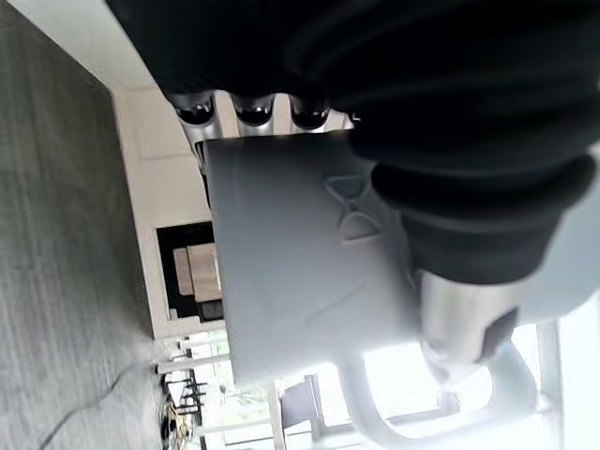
depth to pixel <429, 238>: 6.9 cm.
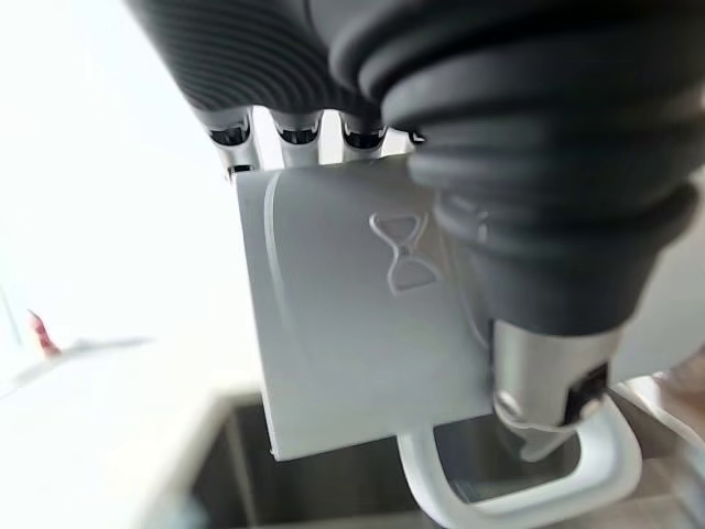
depth to pixel <336, 356>: 9.6 cm.
